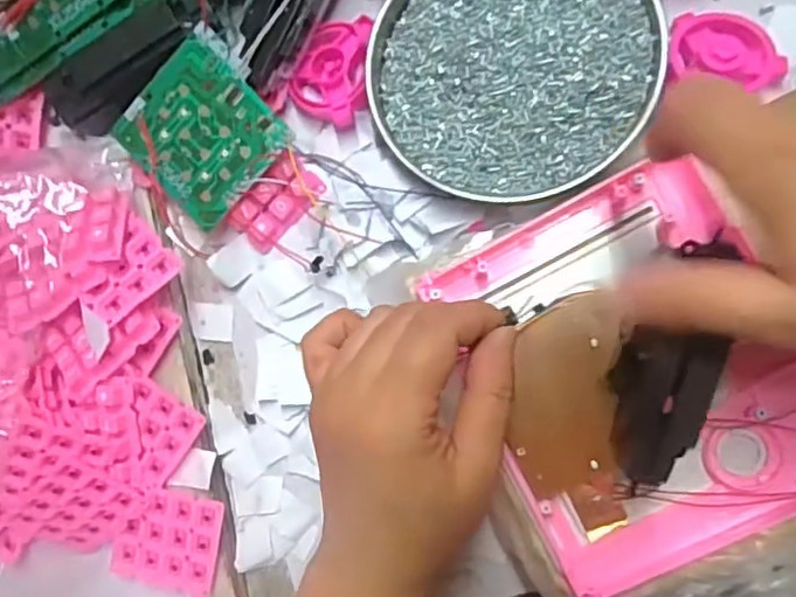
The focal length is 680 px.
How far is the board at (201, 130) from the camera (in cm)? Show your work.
Opposite edges: (153, 76), (260, 178)
Actual span ≈ 7.6 cm
Span in pixels = √((260 - 153)² + (178 - 76)²) = 148 px
Depth = focal length · actual span / span in pixels = 680 · 7.6 / 148 = 34.9 cm
